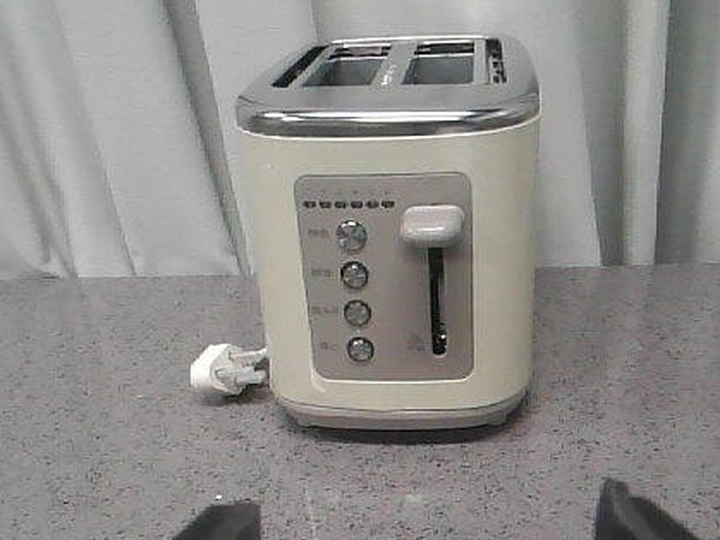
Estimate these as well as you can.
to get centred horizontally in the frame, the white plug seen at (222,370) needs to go right.
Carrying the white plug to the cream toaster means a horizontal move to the right in the frame.
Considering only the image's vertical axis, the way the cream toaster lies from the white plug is up.
